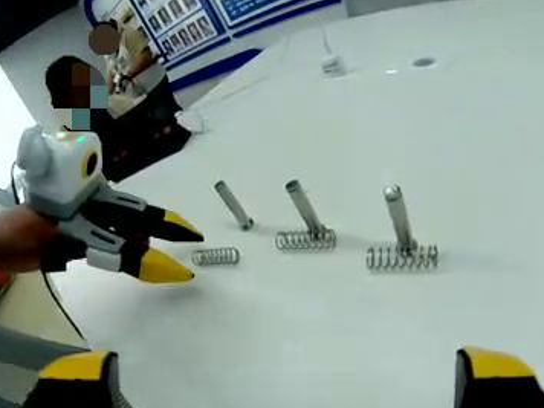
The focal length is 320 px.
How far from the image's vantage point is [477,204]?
8.60 inches

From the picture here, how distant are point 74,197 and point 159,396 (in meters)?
0.183

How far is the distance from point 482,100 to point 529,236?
8.46 inches

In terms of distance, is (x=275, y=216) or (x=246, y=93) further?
(x=246, y=93)

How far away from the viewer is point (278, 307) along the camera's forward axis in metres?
0.240

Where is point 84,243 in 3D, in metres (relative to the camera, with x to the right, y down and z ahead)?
(-0.162, 0.034, 0.243)

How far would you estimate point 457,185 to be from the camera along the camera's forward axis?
0.243m

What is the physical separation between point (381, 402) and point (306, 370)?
56 mm

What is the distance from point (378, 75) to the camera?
489mm

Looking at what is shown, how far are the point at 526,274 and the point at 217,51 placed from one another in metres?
3.319

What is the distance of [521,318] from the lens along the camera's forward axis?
14.0cm

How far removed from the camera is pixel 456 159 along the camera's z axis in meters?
0.266

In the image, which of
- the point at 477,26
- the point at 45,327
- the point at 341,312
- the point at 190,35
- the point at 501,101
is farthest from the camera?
the point at 190,35

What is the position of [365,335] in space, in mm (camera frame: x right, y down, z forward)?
(60, 85, 189)

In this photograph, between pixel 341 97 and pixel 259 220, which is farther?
pixel 341 97

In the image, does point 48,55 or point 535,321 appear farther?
point 48,55

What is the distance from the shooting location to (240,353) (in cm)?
22.2

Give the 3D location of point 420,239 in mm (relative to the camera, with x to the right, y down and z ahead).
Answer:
(113, 27, 224)

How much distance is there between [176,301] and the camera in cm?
29.9

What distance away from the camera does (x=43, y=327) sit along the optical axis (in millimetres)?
1885

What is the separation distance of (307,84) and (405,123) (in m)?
0.299

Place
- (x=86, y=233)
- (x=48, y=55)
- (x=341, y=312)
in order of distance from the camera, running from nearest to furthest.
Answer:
(x=341, y=312) < (x=86, y=233) < (x=48, y=55)

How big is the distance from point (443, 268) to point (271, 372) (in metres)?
0.139
